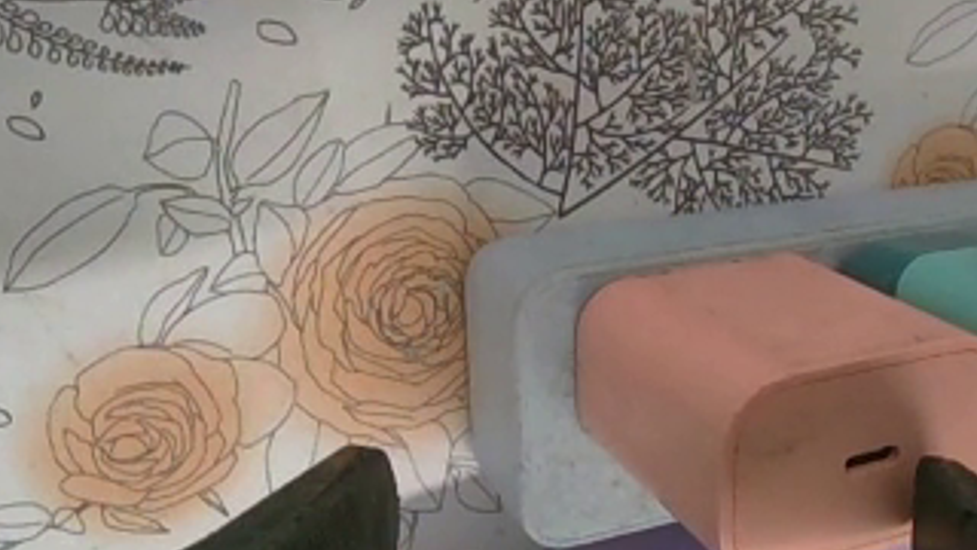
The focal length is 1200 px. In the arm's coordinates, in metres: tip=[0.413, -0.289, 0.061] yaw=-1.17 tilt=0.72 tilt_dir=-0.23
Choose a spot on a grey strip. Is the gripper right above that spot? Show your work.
Grey strip: pixel (541, 417)
Going straight down, the gripper lands at: (645, 476)
Offset right in the image ~ -0.002 m
Offset up in the image ~ -0.001 m
Image right, in the arm's axes = (cos(yaw), sin(yaw)) = (cos(-1.17), sin(-1.17)) = (0.390, -0.921)
Image up, in the arm's axes = (-sin(yaw), cos(yaw)) = (0.921, 0.390)
Move = offset right * image right + offset up * image up = -0.002 * (0.390, -0.921) + (-0.001) * (0.921, 0.390) = (-0.002, 0.001) m
Target = tip + move = (0.413, -0.289) + (-0.002, 0.001) = (0.411, -0.288) m
Length of the move = sqrt((-0.002)**2 + 0.001**2) = 0.002 m
Lined up (within 0.02 m)? 0.002 < 0.02, so yes
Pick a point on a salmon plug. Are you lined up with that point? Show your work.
Salmon plug: pixel (786, 410)
Going straight down, the gripper lands at: (645, 476)
Offset right in the image ~ 0.011 m
Offset up in the image ~ 0.013 m
Image right, in the arm's axes = (cos(yaw), sin(yaw)) = (cos(-1.17), sin(-1.17)) = (0.390, -0.921)
Image up, in the arm's axes = (-sin(yaw), cos(yaw)) = (0.921, 0.390)
Move = offset right * image right + offset up * image up = 0.011 * (0.390, -0.921) + 0.013 * (0.921, 0.390) = (0.016, -0.005) m
Target = tip + move = (0.413, -0.289) + (0.016, -0.005) = (0.429, -0.294) m
Length of the move = sqrt(0.016**2 + (-0.005)**2) = 0.017 m
Lined up (within 0.02 m)? 0.017 < 0.02, so yes
